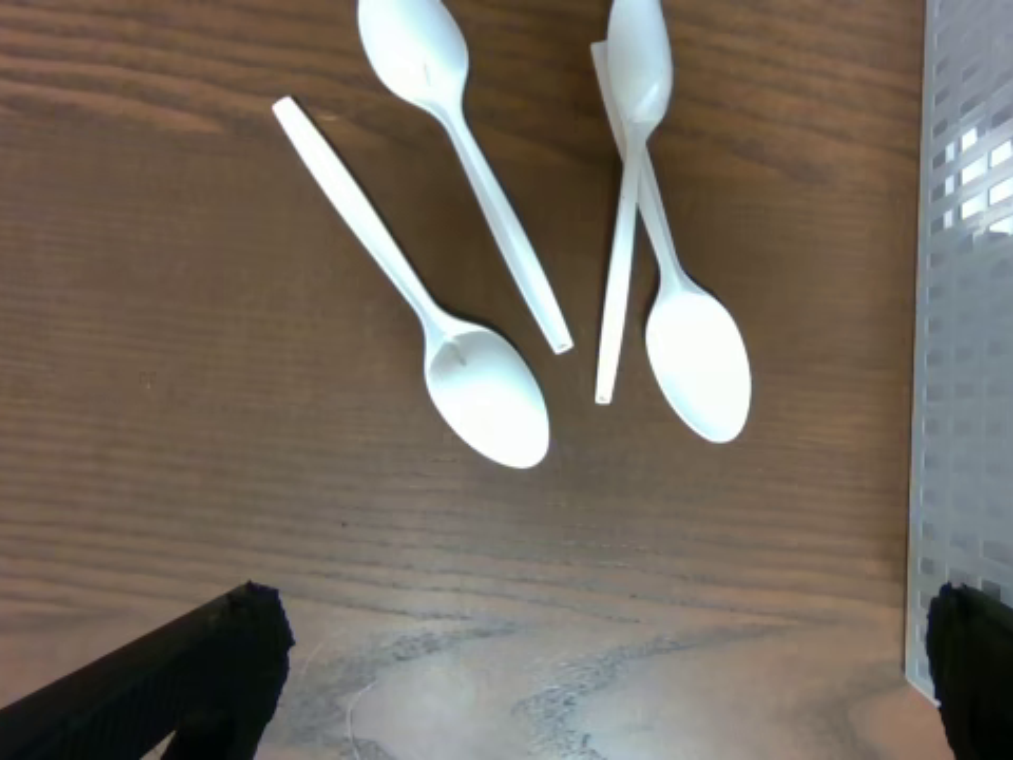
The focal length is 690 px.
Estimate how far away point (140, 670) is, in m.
0.07
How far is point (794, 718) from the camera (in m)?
0.27
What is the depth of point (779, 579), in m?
0.27
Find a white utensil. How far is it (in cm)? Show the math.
Position in the image: (480, 381)
Opposite edges: (273, 108), (537, 461)
Size in pixels = sqrt((537 - 273)**2 + (461 - 108)**2) = 441 px
Real size ~ 16.9 cm
Distance = focal length * real size / size in pixels = 690 * 16.9 / 441 = 26.4 cm
